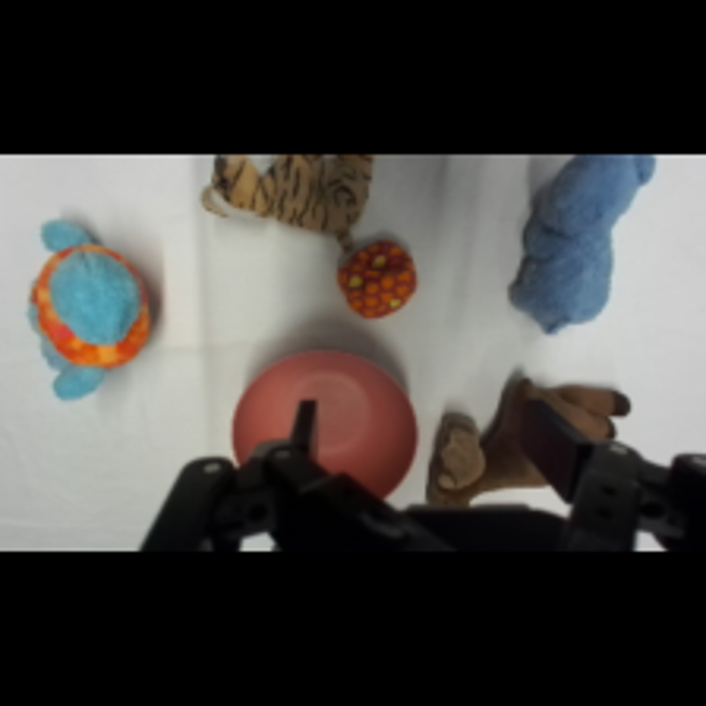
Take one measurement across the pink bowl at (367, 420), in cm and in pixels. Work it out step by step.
True size ≈ 17.4 cm
Edge pixels: (244, 395), (415, 438)
Size in the image = √((415 - 244)² + (438 - 395)²) = 176 px
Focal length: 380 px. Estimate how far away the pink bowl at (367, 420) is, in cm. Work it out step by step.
Depth = focal length × true size / size in the image = 380 × 17.4 / 176 = 37.6 cm
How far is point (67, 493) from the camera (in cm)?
43.9
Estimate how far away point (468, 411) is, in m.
0.423
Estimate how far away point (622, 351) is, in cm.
40.6
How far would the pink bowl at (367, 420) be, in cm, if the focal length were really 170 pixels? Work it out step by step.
Depth = focal length × true size / size in the image = 170 × 17.4 / 176 = 16.8 cm
